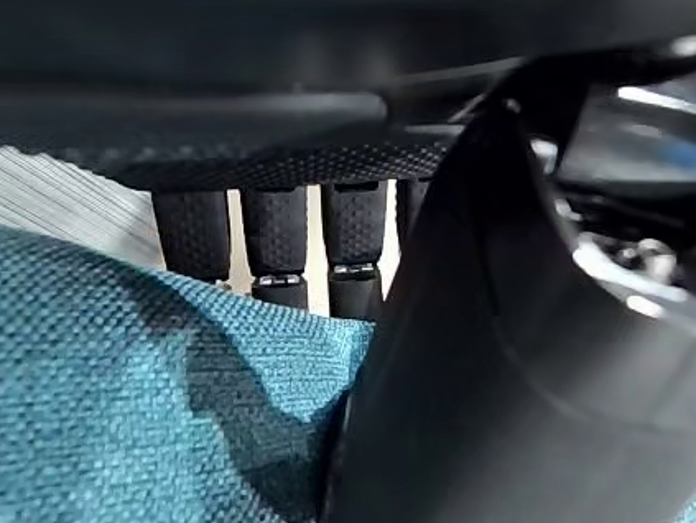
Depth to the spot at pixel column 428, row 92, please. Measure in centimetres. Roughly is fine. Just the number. 6
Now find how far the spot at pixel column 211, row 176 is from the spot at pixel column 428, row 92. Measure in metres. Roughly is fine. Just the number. 0.04
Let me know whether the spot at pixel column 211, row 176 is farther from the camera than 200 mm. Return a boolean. False
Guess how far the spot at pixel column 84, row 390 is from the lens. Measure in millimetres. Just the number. 72
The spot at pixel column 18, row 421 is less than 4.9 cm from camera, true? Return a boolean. False
